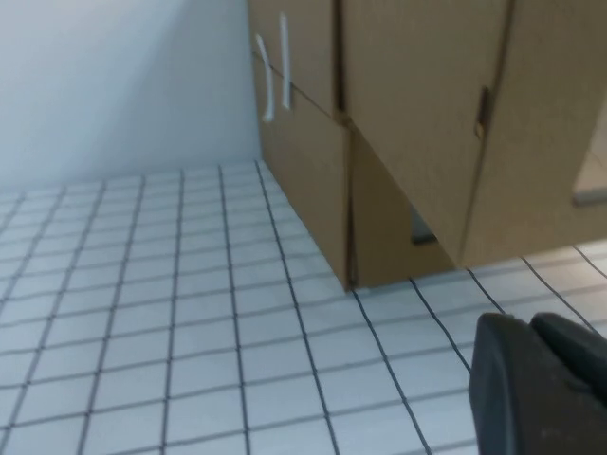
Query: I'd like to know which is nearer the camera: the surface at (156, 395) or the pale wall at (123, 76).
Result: The surface at (156, 395)
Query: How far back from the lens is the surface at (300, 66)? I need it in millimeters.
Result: ~454 mm
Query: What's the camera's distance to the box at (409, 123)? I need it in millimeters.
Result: ~283 mm
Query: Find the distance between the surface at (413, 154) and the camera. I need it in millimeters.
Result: ~284 mm
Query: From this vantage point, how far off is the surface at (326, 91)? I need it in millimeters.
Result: ~392 mm
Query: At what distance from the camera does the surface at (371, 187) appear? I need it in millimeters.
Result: ~409 mm
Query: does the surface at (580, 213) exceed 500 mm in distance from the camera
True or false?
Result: False
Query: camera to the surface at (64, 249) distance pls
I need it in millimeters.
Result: ~566 mm
